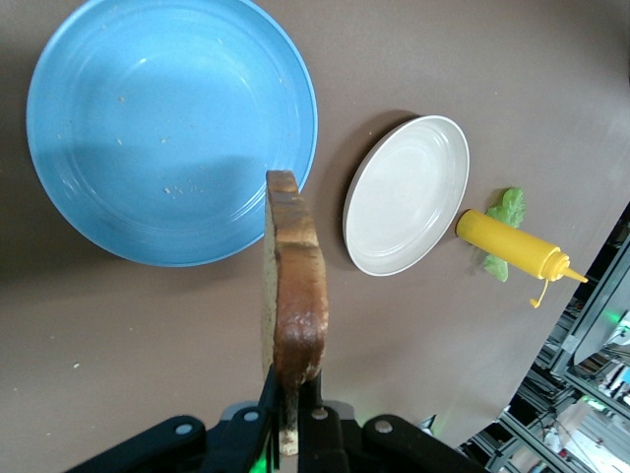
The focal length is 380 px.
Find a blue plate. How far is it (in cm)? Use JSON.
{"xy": [148, 128], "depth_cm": 25.9}
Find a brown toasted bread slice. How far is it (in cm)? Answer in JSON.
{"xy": [292, 295], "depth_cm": 14.5}
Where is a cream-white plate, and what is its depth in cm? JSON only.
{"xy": [406, 195], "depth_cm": 46.9}
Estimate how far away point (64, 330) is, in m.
0.297
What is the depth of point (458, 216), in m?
0.574
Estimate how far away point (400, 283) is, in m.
0.563
